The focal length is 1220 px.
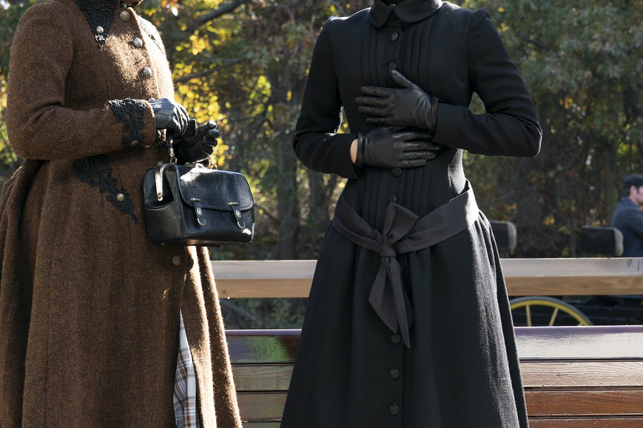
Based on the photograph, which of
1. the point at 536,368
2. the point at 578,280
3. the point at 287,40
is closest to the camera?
the point at 536,368

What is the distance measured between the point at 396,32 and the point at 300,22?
8.94 metres

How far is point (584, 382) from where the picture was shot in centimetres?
316

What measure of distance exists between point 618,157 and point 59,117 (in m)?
12.9

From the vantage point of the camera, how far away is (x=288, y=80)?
12.4 metres

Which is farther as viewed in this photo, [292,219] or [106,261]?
[292,219]

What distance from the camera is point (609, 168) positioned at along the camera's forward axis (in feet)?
48.2

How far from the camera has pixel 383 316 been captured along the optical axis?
261cm

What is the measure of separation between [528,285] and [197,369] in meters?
1.69

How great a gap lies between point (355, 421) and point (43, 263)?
29.7 inches

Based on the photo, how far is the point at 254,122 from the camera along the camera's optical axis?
12.4 metres

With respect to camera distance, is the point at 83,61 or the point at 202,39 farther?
the point at 202,39

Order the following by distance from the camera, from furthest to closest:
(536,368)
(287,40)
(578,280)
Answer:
(287,40)
(578,280)
(536,368)

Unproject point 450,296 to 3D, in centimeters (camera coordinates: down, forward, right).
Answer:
(18, 265, 28)

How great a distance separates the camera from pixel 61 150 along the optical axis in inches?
101

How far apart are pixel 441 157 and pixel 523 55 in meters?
10.1

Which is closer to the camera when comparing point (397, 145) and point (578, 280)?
point (397, 145)

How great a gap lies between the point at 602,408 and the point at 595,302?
611 centimetres

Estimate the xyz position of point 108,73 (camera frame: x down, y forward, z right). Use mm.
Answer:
(-311, 2689, -472)

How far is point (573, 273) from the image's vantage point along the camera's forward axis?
3.93 m

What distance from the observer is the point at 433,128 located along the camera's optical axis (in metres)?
2.68

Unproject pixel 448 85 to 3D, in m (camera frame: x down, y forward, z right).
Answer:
(-0.29, 2.74, 0.28)

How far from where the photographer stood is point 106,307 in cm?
259
